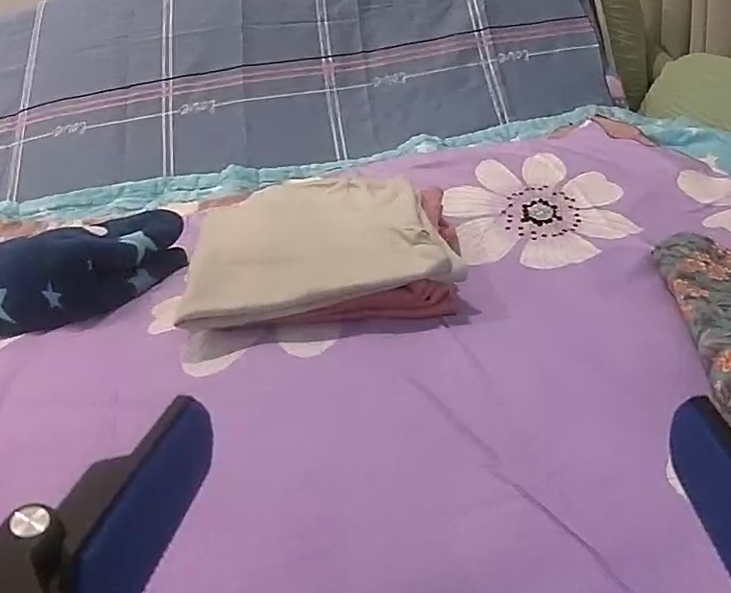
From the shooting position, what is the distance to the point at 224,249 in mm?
539

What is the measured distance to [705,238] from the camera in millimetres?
515

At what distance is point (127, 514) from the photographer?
82mm

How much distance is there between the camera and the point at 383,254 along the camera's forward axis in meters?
0.49

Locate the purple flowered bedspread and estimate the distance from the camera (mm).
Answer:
[439,471], 317 mm

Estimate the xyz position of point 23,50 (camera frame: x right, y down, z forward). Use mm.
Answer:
(-733, -482, 1007)

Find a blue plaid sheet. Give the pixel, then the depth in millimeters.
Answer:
(266, 78), 1038 millimeters

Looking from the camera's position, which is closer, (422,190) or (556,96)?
(422,190)

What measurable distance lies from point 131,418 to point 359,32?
0.92m

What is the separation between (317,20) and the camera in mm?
1062

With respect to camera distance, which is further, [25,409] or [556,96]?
[556,96]

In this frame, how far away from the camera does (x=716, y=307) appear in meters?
0.37

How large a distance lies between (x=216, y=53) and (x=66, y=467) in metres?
0.89

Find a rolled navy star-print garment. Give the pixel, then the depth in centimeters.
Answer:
(40, 284), 50.1 centimeters

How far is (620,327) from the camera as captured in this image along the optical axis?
16.00 inches

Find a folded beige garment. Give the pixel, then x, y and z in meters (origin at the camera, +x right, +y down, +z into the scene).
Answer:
[319, 250], at (-0.040, -0.039, 0.511)

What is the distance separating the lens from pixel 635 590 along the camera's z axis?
226 millimetres

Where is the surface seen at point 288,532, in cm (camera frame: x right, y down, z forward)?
(-4.3, 12.6, 29.8)

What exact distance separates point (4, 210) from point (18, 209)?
0.091ft

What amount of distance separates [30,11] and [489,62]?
3.273ft

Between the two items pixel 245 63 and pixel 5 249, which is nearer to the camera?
pixel 5 249
